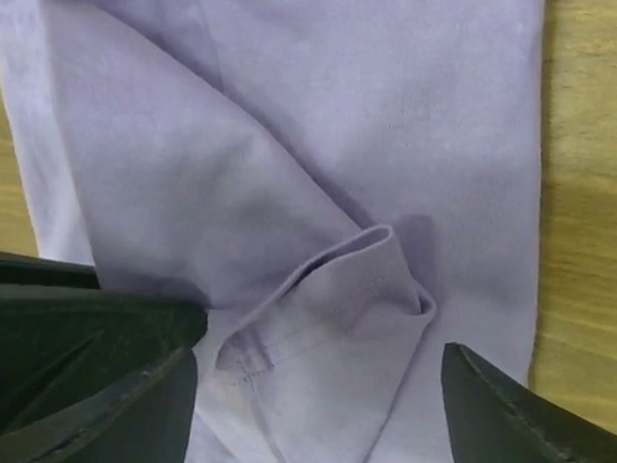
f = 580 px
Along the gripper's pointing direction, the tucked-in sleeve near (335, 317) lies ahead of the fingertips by 0.9 inches.
